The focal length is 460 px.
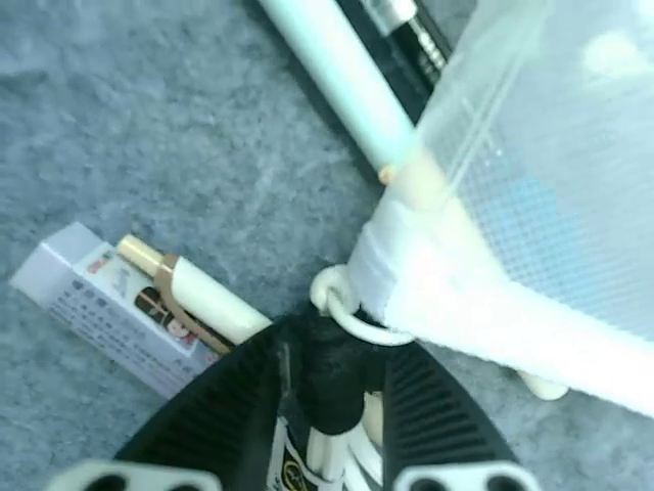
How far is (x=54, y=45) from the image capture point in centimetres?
9.9

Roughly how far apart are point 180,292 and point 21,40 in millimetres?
64

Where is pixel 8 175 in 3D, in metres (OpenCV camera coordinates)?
(-0.079, -0.017, 0.111)

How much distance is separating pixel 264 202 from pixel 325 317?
32mm

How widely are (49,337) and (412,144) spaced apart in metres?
0.112

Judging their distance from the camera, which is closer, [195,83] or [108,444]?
[195,83]

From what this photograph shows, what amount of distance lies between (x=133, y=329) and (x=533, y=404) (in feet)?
0.368

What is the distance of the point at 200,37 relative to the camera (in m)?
0.098

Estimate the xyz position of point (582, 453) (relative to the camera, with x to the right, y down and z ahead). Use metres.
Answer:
(0.076, 0.064, 0.143)

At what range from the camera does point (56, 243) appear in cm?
10.4

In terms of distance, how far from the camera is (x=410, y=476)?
7.5 centimetres

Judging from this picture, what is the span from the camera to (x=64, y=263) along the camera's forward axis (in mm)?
103

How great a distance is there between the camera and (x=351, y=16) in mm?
95

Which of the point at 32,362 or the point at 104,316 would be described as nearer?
the point at 104,316

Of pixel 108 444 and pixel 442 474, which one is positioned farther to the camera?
pixel 108 444

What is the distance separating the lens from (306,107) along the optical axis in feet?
0.338

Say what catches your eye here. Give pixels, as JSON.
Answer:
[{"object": "pouch", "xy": [532, 205]}]

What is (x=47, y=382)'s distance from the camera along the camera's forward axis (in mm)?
136
